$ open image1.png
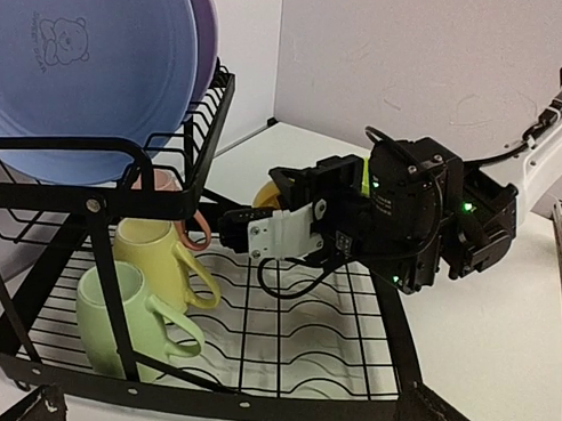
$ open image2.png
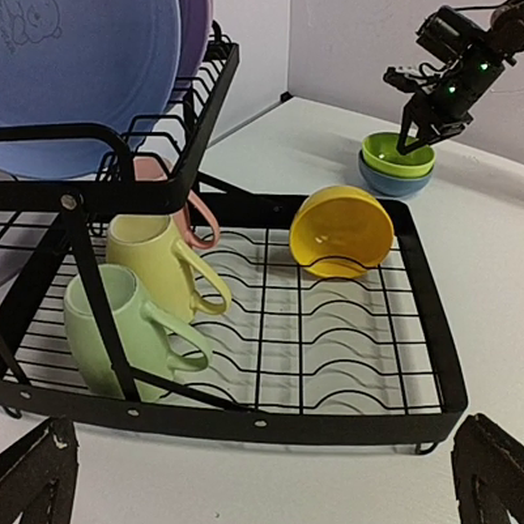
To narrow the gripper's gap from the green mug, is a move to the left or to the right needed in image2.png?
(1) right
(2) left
(2)

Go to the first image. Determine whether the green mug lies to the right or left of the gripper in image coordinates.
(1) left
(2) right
(1)

